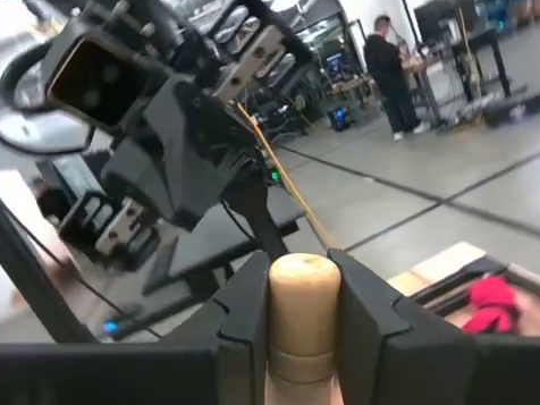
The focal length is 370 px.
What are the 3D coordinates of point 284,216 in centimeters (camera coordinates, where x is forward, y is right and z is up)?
(116.0, 4.4, -4.3)

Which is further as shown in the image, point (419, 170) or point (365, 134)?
point (365, 134)

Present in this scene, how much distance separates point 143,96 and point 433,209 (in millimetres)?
3071

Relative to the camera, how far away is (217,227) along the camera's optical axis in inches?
52.21

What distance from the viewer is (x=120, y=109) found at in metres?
0.217

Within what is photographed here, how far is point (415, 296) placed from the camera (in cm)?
74.2

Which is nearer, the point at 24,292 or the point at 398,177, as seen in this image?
the point at 24,292

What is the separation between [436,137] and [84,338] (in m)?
4.694

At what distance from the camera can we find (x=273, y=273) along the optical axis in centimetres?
8.6

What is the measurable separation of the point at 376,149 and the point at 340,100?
1.736m

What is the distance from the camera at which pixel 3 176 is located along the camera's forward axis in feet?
17.167

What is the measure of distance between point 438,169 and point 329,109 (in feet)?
11.120

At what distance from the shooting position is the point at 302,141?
719.6 centimetres

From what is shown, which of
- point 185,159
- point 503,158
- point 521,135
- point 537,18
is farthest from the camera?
point 537,18

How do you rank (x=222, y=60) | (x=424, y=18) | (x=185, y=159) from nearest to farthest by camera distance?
(x=185, y=159)
(x=222, y=60)
(x=424, y=18)

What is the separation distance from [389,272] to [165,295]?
1.697 m

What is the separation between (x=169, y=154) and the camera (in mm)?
173

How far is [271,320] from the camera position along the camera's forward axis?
0.085 m

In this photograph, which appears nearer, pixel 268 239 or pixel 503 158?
pixel 268 239

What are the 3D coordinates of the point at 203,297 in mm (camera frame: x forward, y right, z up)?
(1150, -209, -300)

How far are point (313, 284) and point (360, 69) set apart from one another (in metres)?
6.652

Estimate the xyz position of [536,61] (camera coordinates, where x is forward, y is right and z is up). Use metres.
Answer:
(5.343, 3.821, 2.022)

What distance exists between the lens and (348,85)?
6362 millimetres
